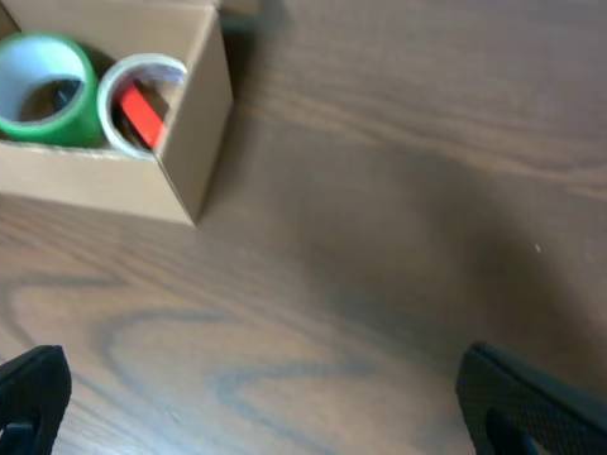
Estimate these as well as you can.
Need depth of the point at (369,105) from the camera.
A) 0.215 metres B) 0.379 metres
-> B) 0.379 metres
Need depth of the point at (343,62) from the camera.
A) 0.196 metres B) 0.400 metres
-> B) 0.400 metres
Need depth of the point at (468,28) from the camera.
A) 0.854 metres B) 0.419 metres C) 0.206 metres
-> B) 0.419 metres
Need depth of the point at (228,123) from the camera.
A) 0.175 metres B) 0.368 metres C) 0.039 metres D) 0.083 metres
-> B) 0.368 metres
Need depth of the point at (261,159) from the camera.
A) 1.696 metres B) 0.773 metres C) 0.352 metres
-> C) 0.352 metres
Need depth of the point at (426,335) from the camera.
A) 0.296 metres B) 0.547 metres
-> A) 0.296 metres
